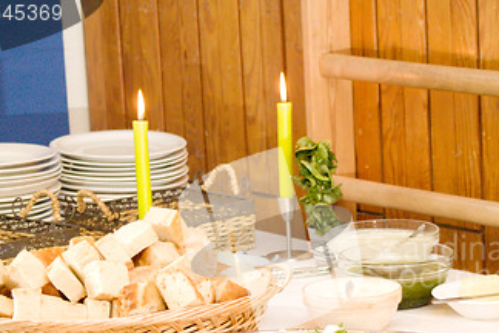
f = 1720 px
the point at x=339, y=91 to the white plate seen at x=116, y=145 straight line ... 0.5m
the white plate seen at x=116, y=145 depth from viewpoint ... 3.5m
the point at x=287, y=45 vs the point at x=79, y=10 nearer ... the point at x=287, y=45
